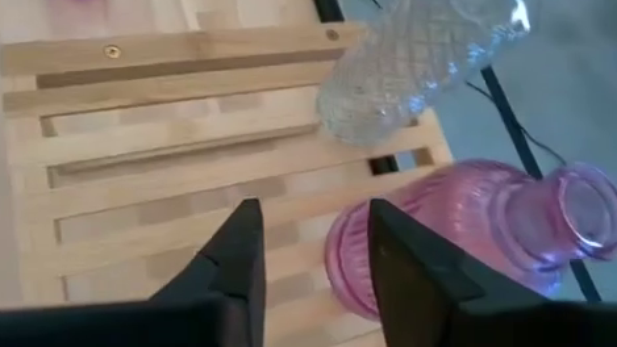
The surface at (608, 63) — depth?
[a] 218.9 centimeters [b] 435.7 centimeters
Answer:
[a]
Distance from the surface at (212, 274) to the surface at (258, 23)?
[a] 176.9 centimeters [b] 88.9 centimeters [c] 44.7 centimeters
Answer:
[c]
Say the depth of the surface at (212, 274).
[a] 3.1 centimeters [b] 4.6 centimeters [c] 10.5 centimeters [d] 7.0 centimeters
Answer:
[d]
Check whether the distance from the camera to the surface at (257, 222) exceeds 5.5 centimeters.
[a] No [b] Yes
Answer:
[b]
